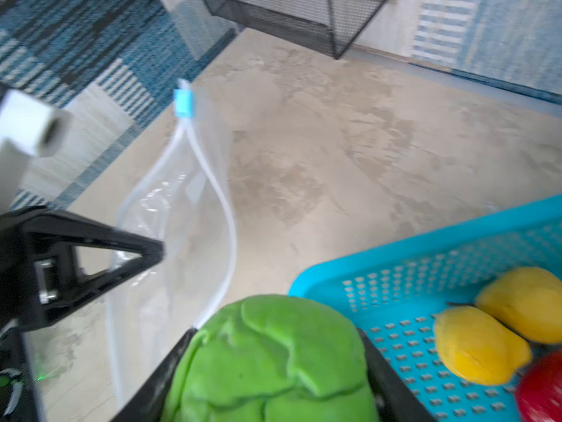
1. camera to point 532,256 distance pls
A) 92.7 centimetres
B) 21.7 centimetres
C) 44.8 centimetres
D) 10.5 centimetres
B) 21.7 centimetres
2. How much depth separates point 316,258 from point 87,110?
A) 31.1 centimetres
B) 88.9 centimetres
C) 52.6 centimetres
D) 18.4 centimetres
D) 18.4 centimetres
3. Pick the nearer of point 77,74 and point 234,48.
A) point 234,48
B) point 77,74
B) point 77,74
4. quick q: point 106,382 farther from cam than point 367,69?
A) Yes
B) No
B) No
